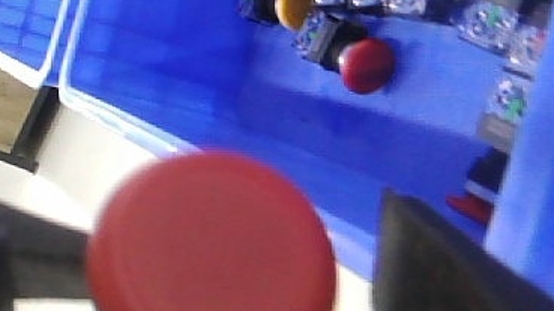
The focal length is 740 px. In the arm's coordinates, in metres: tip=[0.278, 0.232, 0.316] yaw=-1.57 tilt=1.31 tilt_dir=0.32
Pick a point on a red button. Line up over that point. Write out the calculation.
Red button: pixel (213, 262)
Going straight down, the gripper lands at: (196, 259)
Offset right in the image ≈ 0.007 m
Offset up in the image ≈ -0.005 m
Image right, in the arm's axes = (cos(yaw), sin(yaw)) = (cos(-1.57), sin(-1.57)) = (0.001, -1.000)
Image up, in the arm's axes = (-sin(yaw), cos(yaw)) = (1.000, 0.001)
Move = offset right × image right + offset up × image up = 0.007 × (0.001, -1.000) + (-0.005) × (1.000, 0.001) = (-0.005, -0.007) m
Goal = tip + move = (0.278, 0.232) + (-0.005, -0.007) = (0.273, 0.225) m
Distance to move = √((-0.005)² + (-0.007)²) = 0.009 m
Lined up to begin with (within 0.02 m)? 0.009 < 0.02, so yes
